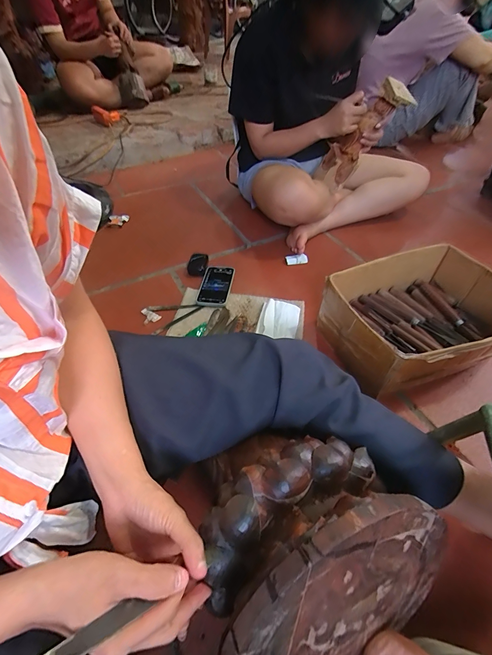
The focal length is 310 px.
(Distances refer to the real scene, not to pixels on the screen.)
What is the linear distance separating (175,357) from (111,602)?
0.227 metres

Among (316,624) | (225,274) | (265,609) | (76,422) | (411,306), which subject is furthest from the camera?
(225,274)

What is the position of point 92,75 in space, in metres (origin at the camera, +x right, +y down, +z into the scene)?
(-0.711, -1.170, 1.436)

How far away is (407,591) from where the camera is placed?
0.320 m

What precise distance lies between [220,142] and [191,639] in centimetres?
163.3

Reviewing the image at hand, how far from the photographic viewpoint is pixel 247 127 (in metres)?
0.926

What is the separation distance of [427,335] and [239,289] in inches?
18.24

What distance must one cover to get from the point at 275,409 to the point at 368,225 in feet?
2.749

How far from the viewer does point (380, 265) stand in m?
0.658

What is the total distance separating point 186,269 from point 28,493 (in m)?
0.678

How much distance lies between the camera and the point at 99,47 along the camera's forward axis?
148.2 cm

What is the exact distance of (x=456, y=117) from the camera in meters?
1.345

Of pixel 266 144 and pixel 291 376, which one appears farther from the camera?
pixel 266 144

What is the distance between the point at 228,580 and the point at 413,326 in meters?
0.551

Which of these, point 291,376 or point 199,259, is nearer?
point 291,376

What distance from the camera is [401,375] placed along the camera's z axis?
516mm

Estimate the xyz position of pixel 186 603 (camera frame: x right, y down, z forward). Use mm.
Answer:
(-54, 249, 279)

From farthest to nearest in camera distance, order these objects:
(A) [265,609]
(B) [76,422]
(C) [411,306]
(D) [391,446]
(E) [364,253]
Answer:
1. (E) [364,253]
2. (C) [411,306]
3. (D) [391,446]
4. (B) [76,422]
5. (A) [265,609]

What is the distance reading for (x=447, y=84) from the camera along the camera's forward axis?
122.0 centimetres

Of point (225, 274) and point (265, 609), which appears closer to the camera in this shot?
point (265, 609)

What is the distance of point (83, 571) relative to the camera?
0.793 feet

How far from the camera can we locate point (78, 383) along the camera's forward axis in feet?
1.059

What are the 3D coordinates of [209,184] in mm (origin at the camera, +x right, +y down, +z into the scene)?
(-141, -549, 1188)
